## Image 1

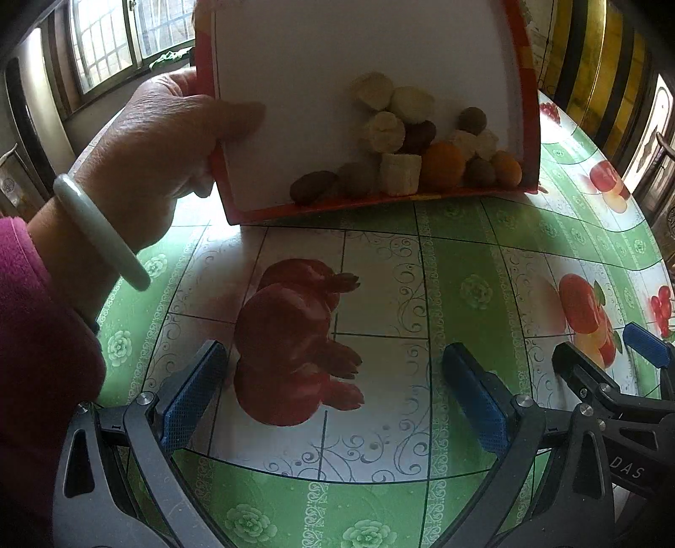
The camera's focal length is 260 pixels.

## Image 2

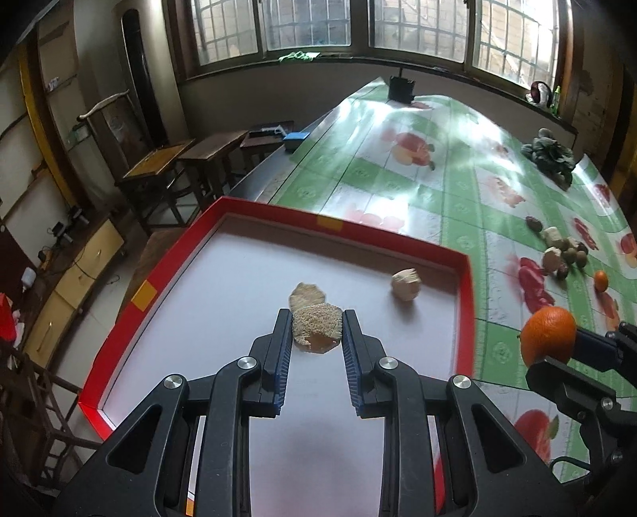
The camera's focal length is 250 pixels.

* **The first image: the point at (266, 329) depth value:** 0.122 metres.
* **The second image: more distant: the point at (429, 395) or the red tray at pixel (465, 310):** The red tray at pixel (465, 310).
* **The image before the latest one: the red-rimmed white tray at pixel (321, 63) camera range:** 0.114 metres.
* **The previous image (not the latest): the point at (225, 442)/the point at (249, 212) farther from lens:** The point at (249, 212).
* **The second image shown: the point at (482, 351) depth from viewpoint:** 0.164 metres.
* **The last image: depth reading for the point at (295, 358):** 0.164 metres.
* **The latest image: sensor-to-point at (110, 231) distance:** 1.108 metres.
